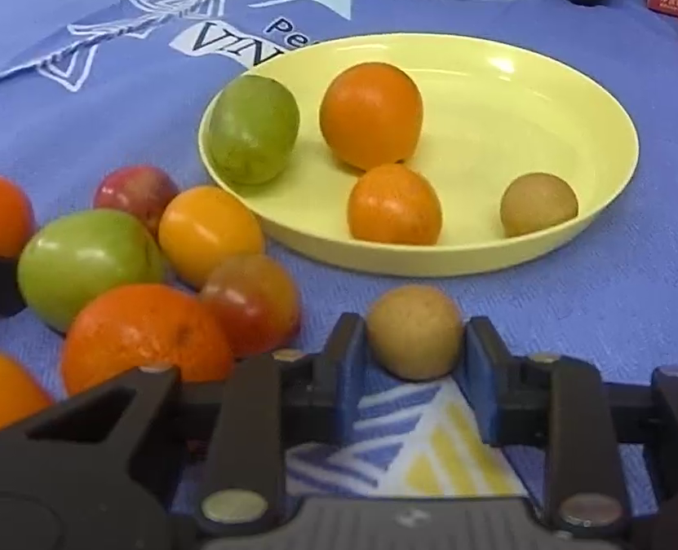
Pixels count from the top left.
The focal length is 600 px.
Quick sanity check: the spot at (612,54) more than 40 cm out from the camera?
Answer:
no
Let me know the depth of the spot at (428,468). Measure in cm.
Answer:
Depth: 13.8 cm.
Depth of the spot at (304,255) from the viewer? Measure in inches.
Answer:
I'd estimate 8.1 in.
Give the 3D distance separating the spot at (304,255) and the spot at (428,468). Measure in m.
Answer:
0.093 m
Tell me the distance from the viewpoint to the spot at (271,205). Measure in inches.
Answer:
Depth: 9.0 in.
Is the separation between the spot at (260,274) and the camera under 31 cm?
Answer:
yes
